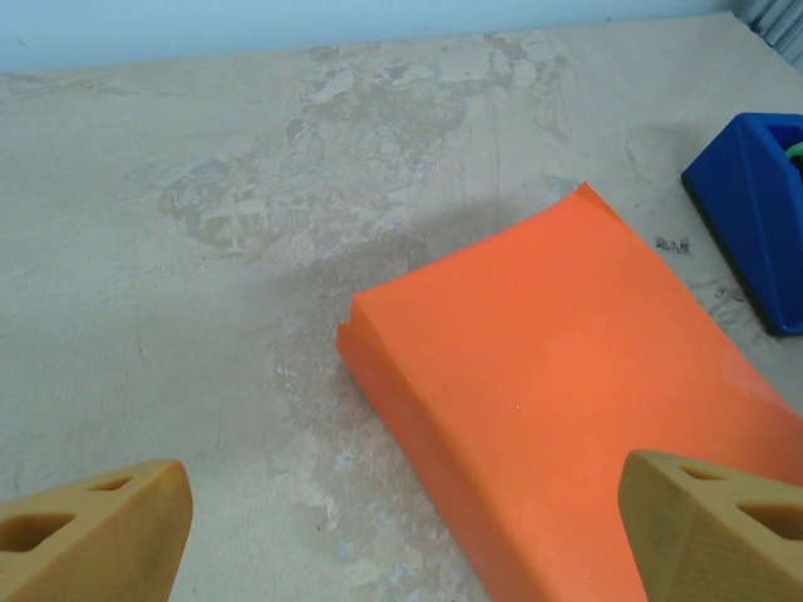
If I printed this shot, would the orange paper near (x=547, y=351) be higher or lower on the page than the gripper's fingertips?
Higher
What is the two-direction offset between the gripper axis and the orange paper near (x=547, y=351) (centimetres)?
Right by 6.4 cm and down by 4.2 cm
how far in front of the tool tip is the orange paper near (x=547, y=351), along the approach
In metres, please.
0.112 m
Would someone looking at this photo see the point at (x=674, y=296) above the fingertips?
Yes
